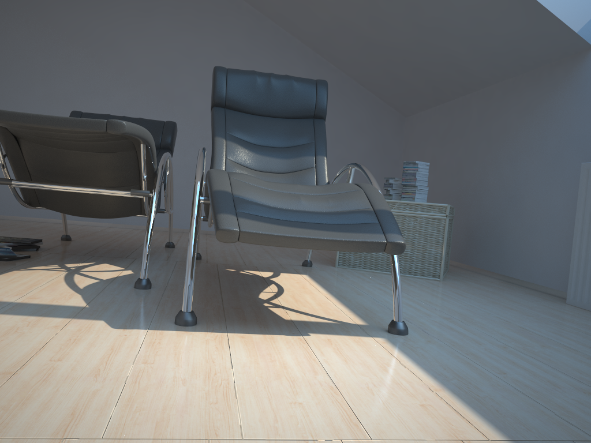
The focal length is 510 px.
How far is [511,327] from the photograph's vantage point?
6.98ft

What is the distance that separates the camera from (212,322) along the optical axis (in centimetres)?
179

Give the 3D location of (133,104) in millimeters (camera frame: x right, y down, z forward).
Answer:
(-1696, -1226, 5343)

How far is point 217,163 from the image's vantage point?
283 centimetres

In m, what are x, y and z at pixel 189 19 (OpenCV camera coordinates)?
(-1.12, -2.13, 5.39)

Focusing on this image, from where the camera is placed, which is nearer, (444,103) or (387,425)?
(387,425)

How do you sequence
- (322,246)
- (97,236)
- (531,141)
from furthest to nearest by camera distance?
(97,236), (531,141), (322,246)

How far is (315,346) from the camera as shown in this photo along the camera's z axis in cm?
160

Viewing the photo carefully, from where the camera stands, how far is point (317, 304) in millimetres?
2253

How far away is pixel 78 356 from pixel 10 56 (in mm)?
4866

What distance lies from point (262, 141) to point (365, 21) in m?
1.94

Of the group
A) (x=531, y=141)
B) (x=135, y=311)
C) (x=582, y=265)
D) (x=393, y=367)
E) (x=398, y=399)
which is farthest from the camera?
(x=531, y=141)

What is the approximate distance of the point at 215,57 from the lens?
546 centimetres

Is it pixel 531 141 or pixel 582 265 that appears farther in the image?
pixel 531 141

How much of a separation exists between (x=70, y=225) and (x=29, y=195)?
2547 millimetres

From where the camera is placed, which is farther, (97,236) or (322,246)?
(97,236)

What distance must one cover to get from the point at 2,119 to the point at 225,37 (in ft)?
13.0

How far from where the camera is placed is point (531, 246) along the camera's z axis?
3437 millimetres

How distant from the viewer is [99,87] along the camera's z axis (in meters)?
5.28

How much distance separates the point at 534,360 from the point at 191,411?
1167 millimetres

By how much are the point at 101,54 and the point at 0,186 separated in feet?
5.54

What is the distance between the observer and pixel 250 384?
4.03 feet

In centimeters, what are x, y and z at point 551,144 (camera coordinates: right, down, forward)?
(166, -50, 332)
